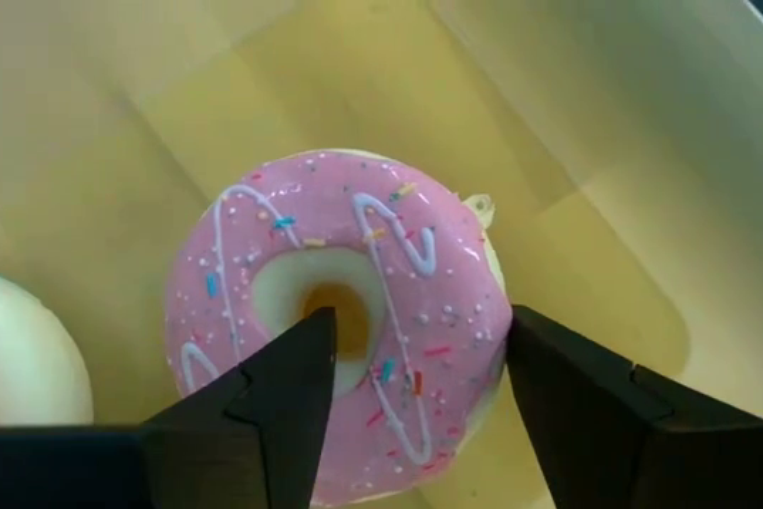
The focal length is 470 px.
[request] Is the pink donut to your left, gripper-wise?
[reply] Yes.
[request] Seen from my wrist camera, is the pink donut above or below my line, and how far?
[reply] 3.2 cm up.
